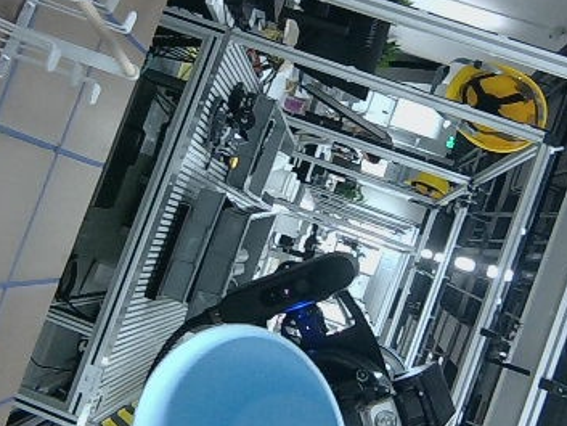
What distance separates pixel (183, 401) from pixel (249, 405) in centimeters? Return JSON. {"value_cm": 3.1}
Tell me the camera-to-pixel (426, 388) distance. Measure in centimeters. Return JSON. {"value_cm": 40.7}
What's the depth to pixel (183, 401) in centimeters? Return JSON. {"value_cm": 33.2}
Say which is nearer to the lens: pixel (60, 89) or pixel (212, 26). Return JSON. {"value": "pixel (60, 89)"}
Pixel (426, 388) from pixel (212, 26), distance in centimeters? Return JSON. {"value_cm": 186.3}
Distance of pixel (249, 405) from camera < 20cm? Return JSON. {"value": false}
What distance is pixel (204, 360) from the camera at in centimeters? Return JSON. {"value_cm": 33.3}
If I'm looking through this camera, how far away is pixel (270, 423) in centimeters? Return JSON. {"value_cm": 34.0}
